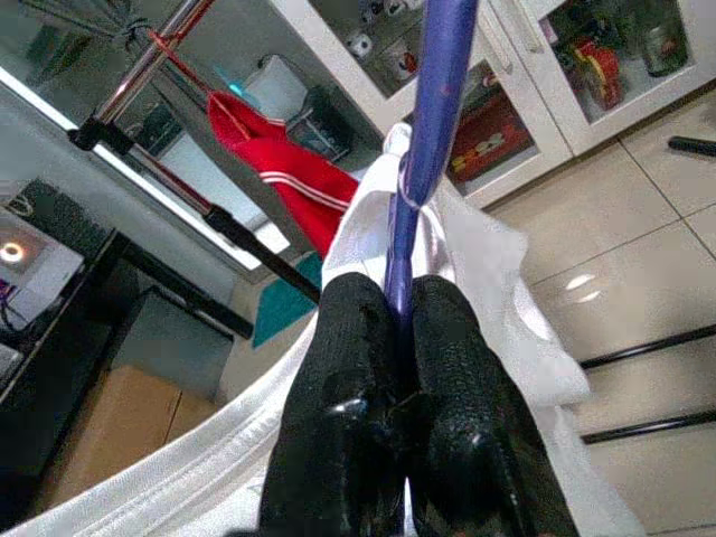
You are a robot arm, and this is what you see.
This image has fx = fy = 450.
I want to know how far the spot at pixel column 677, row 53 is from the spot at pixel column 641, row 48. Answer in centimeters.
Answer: about 7.7 cm
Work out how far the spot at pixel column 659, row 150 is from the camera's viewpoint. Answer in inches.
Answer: about 42.6 in
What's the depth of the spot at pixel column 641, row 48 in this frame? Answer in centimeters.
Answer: about 101.7 cm
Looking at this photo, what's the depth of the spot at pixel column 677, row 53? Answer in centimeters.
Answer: about 100.6 cm
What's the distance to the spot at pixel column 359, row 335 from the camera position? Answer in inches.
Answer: about 2.7 in
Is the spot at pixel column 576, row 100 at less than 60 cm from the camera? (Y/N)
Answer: N
